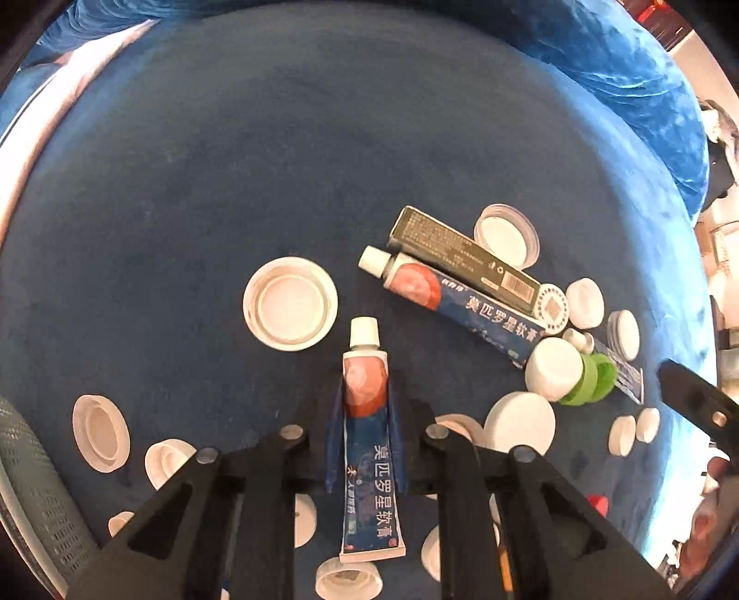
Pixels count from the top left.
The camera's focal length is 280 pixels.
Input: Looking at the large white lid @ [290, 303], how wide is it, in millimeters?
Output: 41 millimeters
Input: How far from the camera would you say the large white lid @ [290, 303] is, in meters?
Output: 0.118 meters
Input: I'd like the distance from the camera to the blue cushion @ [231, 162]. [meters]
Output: 0.138 meters
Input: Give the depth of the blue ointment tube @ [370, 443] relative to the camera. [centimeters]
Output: 9.9 centimeters
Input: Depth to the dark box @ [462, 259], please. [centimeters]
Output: 12.7 centimeters
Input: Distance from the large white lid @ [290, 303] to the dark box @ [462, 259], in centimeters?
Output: 8.1 centimeters
